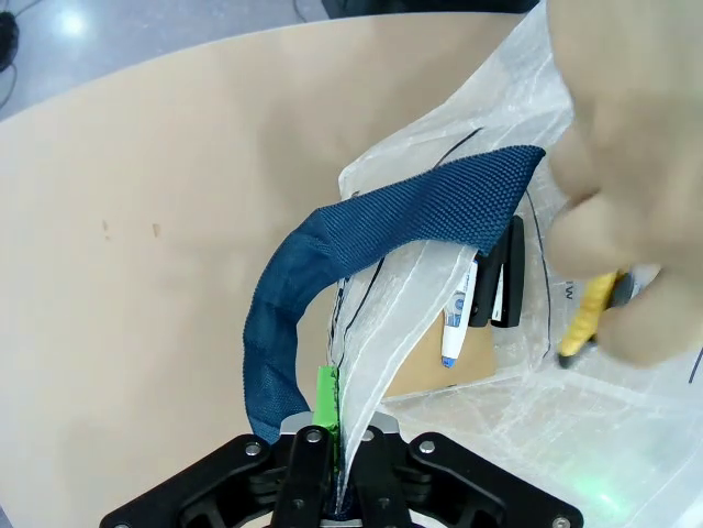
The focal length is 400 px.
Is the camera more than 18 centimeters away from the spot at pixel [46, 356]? yep
